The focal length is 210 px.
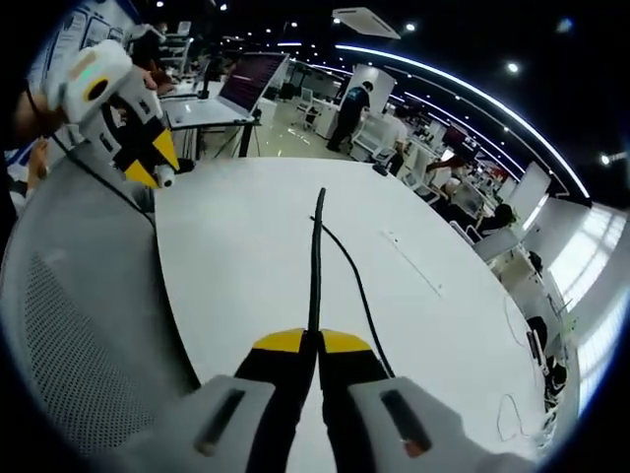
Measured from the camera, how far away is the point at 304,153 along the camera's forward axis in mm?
2943

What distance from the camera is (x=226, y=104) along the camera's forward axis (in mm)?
605

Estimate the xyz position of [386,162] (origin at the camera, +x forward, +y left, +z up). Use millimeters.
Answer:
(2747, -1050, 1111)

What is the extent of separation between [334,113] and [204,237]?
408.3cm

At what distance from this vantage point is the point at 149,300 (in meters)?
0.239

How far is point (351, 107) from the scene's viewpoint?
297.9cm

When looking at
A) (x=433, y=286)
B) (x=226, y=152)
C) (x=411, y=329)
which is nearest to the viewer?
(x=411, y=329)

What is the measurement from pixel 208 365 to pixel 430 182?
2548 mm

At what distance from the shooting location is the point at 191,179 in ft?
1.575

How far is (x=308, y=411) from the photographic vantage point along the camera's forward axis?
213 millimetres

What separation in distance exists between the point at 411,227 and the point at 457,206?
1.896m

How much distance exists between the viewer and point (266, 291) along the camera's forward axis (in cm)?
33.9

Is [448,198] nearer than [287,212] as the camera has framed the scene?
No

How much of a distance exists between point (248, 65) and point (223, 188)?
1.676 ft

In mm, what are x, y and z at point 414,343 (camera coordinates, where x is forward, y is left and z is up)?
(352, -207, -215)

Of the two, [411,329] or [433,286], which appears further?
[433,286]

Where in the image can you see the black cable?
(317, 256)

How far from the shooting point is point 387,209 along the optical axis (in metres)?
0.746
